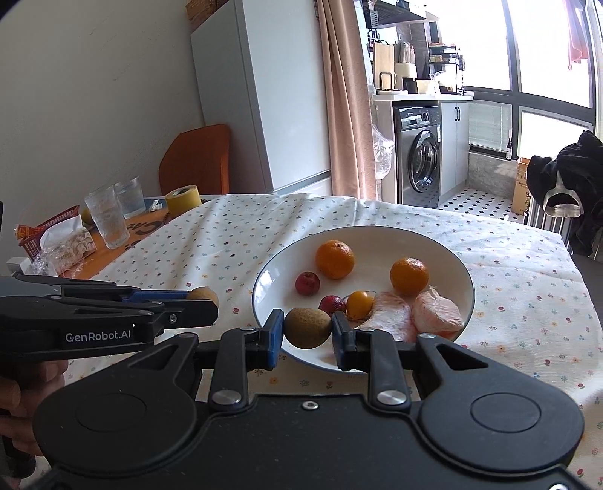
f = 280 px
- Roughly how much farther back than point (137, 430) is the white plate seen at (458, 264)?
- About 21.5 centimeters.
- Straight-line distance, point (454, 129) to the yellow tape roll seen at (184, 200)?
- About 224.6 centimeters.
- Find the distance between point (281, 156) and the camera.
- About 108.4 centimeters.
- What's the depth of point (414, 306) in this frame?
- About 22.5 centimeters.
